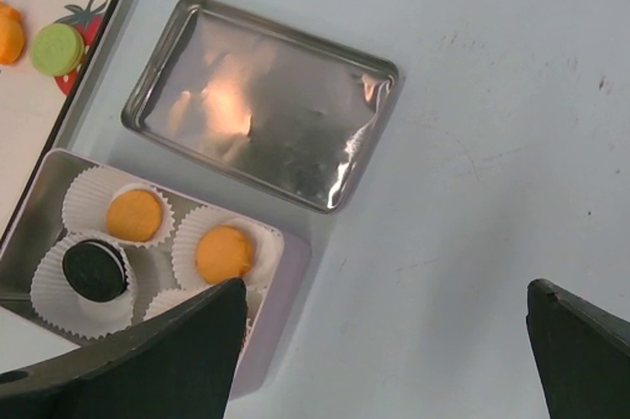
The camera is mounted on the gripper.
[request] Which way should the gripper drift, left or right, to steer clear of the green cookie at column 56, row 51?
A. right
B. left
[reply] A
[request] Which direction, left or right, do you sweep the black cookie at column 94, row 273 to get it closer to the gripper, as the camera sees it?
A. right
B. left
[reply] A
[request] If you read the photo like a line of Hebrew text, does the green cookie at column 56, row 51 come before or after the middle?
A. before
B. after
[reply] B
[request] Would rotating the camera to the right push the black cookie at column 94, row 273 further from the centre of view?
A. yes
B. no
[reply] A
